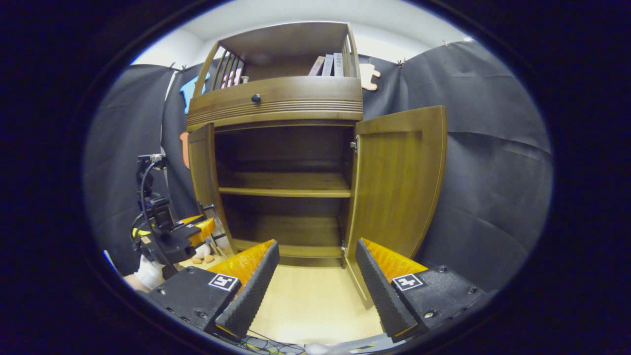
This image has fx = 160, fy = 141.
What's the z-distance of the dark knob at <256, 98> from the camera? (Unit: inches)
Around 13.3 in.
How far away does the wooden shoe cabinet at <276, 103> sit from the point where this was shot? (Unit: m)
It's 0.359 m away.
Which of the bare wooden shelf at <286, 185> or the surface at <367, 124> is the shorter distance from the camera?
The nearer one is the surface at <367, 124>.
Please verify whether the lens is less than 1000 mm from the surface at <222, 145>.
yes
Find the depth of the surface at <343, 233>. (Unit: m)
0.571 m from the camera.
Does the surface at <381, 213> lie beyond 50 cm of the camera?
no
